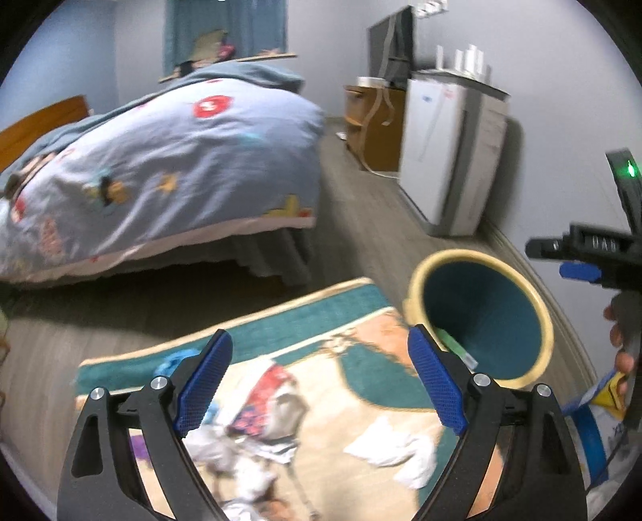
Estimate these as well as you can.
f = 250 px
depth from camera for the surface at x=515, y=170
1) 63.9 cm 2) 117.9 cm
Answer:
1)
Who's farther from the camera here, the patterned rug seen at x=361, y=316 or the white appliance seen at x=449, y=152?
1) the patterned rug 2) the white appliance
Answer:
2)
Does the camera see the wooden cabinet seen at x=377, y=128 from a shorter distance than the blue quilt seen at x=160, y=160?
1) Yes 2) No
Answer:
2)
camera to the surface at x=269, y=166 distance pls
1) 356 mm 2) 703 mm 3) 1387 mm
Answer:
1)
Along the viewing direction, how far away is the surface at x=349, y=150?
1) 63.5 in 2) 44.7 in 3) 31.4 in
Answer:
1)
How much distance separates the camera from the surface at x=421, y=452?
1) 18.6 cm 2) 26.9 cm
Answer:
1)
